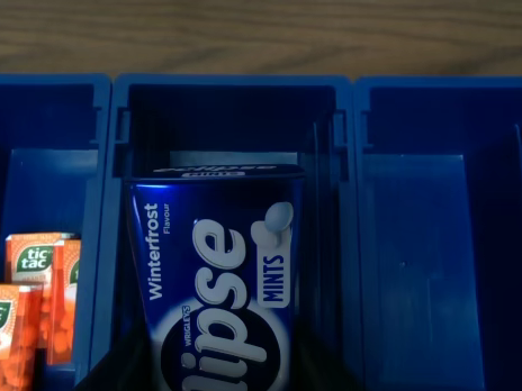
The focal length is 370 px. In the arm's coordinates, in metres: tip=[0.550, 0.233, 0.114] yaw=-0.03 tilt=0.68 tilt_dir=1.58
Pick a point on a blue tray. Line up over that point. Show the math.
Blue tray: at (351, 225)
Where the gripper would land: (232, 318)
Error right in the image: about 0.044 m
Error up in the image: about 0.031 m
Image right, in the arm's axes = (cos(yaw), sin(yaw)) = (cos(-0.03), sin(-0.03)) = (1.000, -0.030)
Image up, in the arm's axes = (-sin(yaw), cos(yaw)) = (0.030, 1.000)
Move = error right * image right + error up * image up = 0.044 * (1.000, -0.030) + 0.031 * (0.030, 1.000) = (0.045, 0.030) m
Goal = tip + move = (0.550, 0.233) + (0.045, 0.030) = (0.595, 0.263) m
Length of the move = sqrt(0.045^2 + 0.030^2) = 0.054 m
Already lined up (within 0.02 m)? 0.054 >= 0.02, so no
